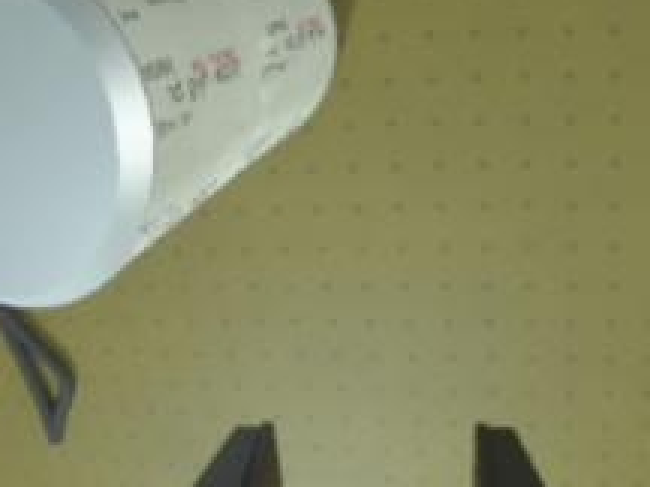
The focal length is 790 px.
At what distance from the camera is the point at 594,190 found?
0.738ft

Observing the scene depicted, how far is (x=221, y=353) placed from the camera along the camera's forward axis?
282mm

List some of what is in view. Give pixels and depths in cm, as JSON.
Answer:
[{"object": "can", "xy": [85, 97], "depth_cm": 12.0}]

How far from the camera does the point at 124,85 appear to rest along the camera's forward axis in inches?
4.73

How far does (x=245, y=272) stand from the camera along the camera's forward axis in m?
0.267
